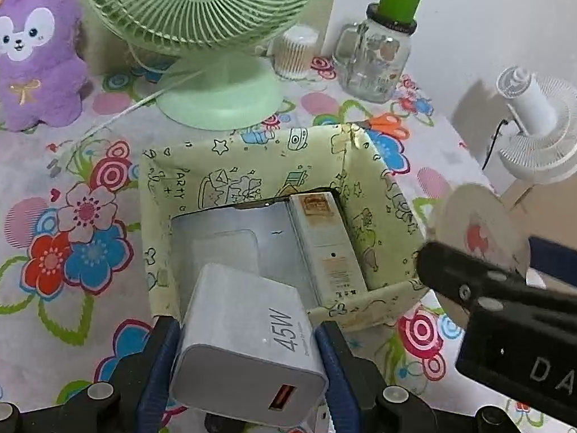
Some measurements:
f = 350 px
Question: To pick up the white charger at (248, 360), how wide is it across, in cm?
Answer: 4.3 cm

Question: Pick the nearer of the white charger at (248, 360) and the purple plush.
Answer: the white charger

Question: How far apart are the purple plush at (42, 75) and the white charger at (248, 360) in real space, point to point, in cm?
Answer: 41.9 cm

